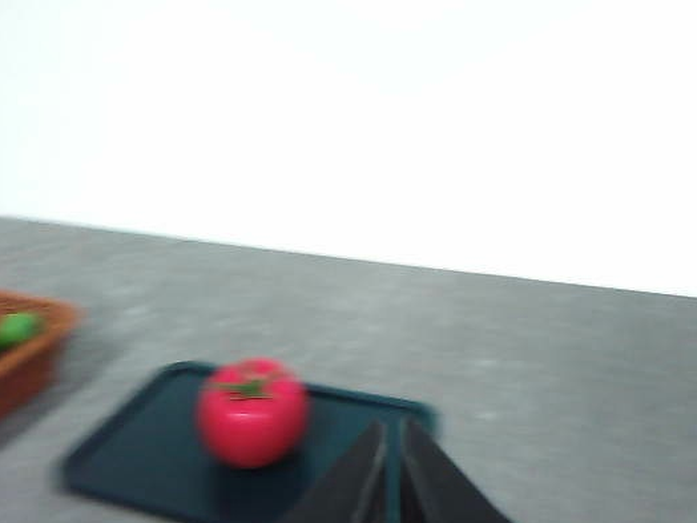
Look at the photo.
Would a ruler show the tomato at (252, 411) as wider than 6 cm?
Yes.
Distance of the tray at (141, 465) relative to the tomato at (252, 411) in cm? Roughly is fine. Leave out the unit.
11
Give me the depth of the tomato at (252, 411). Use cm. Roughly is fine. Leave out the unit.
43
